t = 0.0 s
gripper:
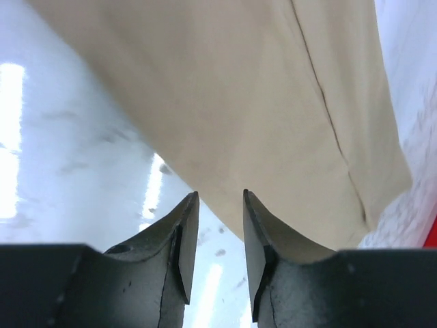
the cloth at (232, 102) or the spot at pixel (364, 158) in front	cloth at (232, 102)
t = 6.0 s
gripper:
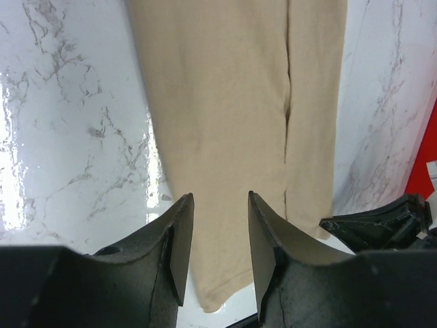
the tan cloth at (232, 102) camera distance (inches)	10
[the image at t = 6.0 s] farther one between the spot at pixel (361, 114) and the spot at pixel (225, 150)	spot at pixel (361, 114)
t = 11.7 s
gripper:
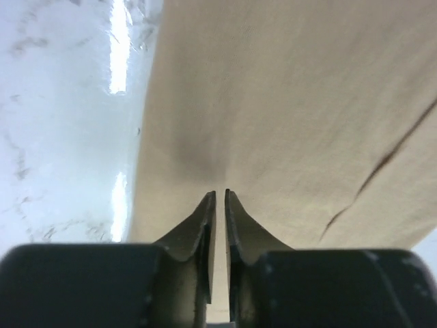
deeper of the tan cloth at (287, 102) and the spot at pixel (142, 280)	tan cloth at (287, 102)
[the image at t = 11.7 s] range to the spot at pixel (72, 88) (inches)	5
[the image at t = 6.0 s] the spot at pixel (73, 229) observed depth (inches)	9
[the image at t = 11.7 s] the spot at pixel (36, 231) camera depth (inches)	7
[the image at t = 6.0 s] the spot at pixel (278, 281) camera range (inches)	3
